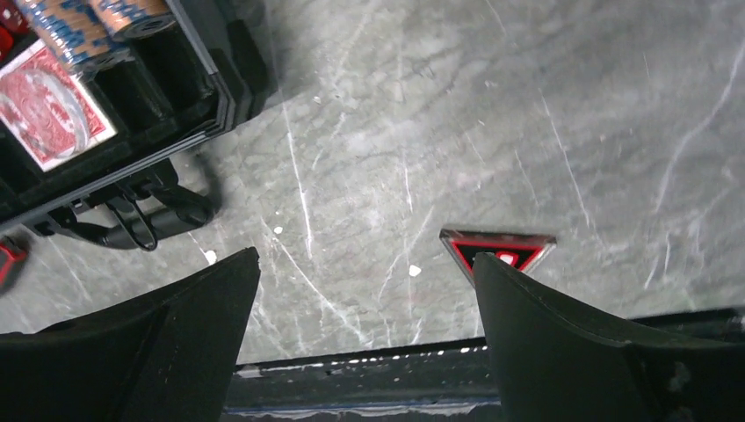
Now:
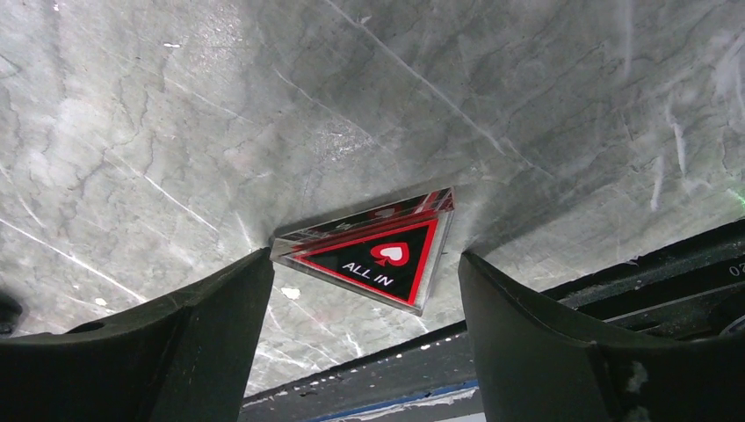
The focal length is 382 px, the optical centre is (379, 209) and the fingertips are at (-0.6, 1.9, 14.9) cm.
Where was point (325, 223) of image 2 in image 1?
[476, 231]
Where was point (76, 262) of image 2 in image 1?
[301, 197]
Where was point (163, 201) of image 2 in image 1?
[400, 184]
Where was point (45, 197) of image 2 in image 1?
[336, 154]
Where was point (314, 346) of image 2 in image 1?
[387, 322]
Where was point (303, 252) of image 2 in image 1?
[458, 241]
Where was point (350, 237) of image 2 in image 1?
[489, 242]
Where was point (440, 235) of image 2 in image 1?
[536, 260]
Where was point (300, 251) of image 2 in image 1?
[456, 240]
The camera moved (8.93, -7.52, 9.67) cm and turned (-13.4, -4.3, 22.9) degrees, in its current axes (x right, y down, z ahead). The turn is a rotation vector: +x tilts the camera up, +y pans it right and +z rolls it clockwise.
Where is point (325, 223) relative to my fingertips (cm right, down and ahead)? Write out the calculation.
Match in image 1: (476, 231)
Lens distortion: small
Corrected for the turn = (476, 231) rotated by (13.4, 4.3, -22.9) degrees = (492, 95)
Disparity in x = 492 - 325 = 167 px
Pixels from centre = 492 - 379 = 113 px
Depth = (focal length * move right - pixels from centre * move ahead) / disparity = (382 * 8.93 - 113 * 9.67) / 167 = (3411.26 - 1092.71) / 167 = 2318.55 / 167 = 13.9 cm
Right of the camera = (x - centre x) * depth / focal length = (325 - 379) * 13.9 / 382 = -2.0 cm
Down from the camera = (y - centre y) * depth / focal length = (223 - 209) * 13.9 / 382 = 0.5 cm
Offset = (right, down, depth) - fingertips = (-2.0, 0.5, 13.9) - (-0.6, 1.9, 14.9) = (-1.4, -1.4, -1.0) cm
Between the fingers? maybe
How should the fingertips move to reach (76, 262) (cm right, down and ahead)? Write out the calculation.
Match in image 1: (301, 197)
Lens distortion: small
Corrected for the turn = (301, 197) rotated by (13.4, 4.3, -22.9) degrees = (312, 135)
Disparity in x = 312 - 76 = 236 px
Pixels from centre = 312 - 379 = -67 px
Depth = (focal length * move right - pixels from centre * move ahead) / disparity = (382 * 8.93 - (-67) * 9.67) / 236 = (3411.26 - (-647.89)) / 236 = 4059.15 / 236 = 17.2 cm
Right of the camera ≈ -13.8 cm
Down from the camera ≈ 2.4 cm
Offset = (right, down, depth) - fingertips = (-13.8, 2.4, 17.2) - (-0.6, 1.9, 14.9) = (-13.2, 0.5, 2.3) cm
Between the fingers? no
